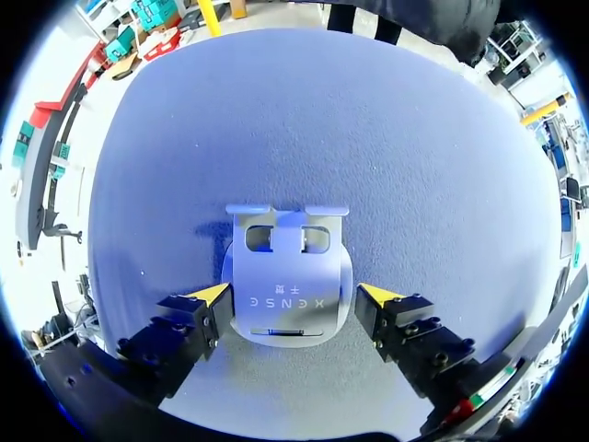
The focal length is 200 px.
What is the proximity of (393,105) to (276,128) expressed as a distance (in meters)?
0.101

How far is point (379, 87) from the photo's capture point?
131mm

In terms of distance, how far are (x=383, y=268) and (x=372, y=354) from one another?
71 mm

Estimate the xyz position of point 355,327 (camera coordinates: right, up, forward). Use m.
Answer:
(0.041, -0.077, 0.115)

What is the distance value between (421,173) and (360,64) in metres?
0.115

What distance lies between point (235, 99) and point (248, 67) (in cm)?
4.0

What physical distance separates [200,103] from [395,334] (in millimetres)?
195

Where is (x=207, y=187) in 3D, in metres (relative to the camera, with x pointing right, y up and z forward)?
(-0.059, 0.020, 0.120)

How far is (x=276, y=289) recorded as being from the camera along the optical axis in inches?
3.86

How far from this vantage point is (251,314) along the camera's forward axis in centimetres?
9.7

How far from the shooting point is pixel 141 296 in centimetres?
11.1

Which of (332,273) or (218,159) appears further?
(218,159)

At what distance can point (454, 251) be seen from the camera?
121 millimetres

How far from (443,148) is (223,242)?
192mm

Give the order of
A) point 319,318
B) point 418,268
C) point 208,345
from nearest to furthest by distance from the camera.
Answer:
point 208,345
point 319,318
point 418,268

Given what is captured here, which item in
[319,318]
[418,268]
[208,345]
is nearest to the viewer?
[208,345]

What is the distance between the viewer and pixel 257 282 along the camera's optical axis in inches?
3.87

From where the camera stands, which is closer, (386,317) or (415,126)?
(386,317)

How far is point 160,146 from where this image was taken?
0.122 m

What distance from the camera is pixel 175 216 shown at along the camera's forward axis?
11.8cm

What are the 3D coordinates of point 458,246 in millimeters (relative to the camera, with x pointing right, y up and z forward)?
(138, -25, 121)

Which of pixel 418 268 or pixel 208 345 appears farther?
pixel 418 268

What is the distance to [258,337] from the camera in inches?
3.98
